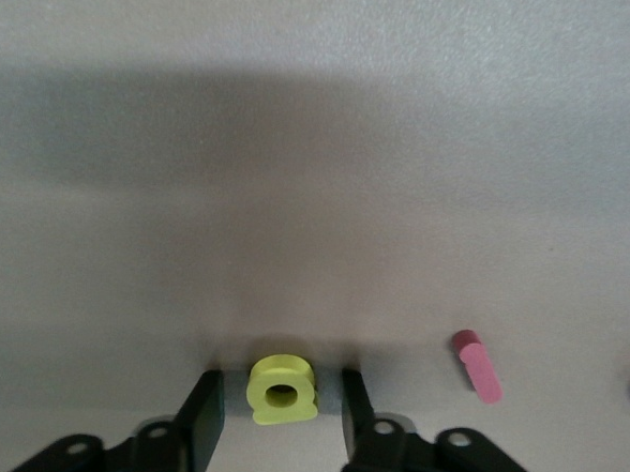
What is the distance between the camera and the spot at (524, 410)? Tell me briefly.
Roughly 16.2 cm from the viewpoint.

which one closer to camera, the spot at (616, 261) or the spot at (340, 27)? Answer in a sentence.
The spot at (340, 27) is closest.

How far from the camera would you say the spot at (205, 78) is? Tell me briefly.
About 11.7 cm from the camera.

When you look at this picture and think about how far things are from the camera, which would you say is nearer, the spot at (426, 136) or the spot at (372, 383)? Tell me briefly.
The spot at (426, 136), it seems.

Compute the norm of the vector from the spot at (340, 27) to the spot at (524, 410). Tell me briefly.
roughly 15.4 cm

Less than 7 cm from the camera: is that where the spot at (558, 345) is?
no

